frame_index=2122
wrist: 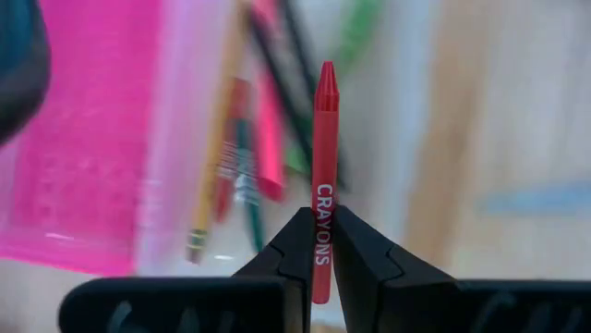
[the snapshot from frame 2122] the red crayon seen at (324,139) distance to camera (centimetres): 9.4
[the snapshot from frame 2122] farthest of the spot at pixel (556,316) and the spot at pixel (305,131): spot at pixel (305,131)
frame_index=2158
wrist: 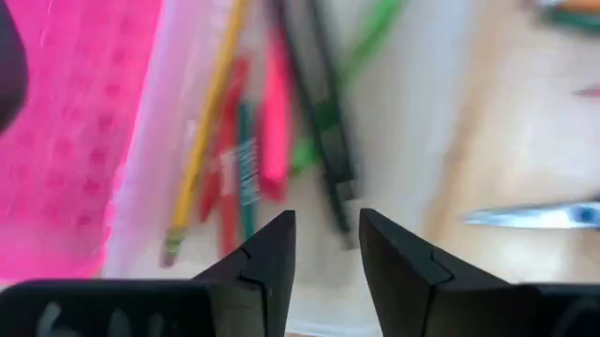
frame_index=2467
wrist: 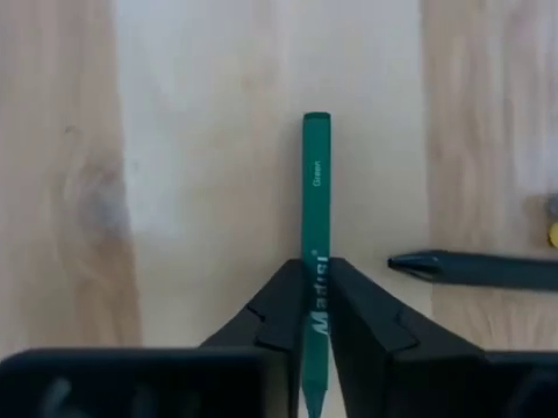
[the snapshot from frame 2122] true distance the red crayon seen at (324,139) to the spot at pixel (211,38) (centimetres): 13.1
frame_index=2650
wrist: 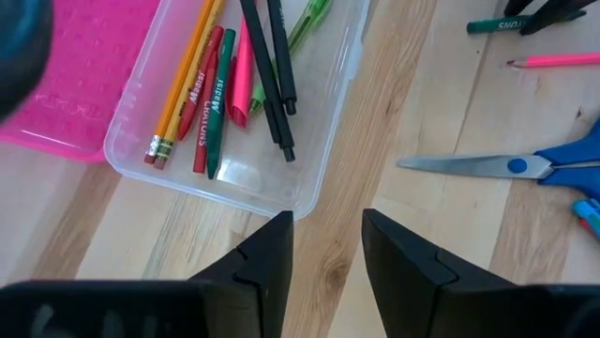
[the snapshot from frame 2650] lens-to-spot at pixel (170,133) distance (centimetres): 21.0
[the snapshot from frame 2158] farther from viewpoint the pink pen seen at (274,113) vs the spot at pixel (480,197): spot at pixel (480,197)
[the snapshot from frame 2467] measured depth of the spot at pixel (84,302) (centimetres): 10.1
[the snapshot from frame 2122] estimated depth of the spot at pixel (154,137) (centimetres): 19.4
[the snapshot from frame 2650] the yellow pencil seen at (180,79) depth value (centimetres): 21.6
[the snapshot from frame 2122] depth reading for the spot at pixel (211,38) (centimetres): 18.4
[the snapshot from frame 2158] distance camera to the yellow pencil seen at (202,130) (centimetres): 14.8
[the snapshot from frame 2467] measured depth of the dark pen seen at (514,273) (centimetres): 10.2
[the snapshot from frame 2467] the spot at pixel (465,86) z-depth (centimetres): 10.3
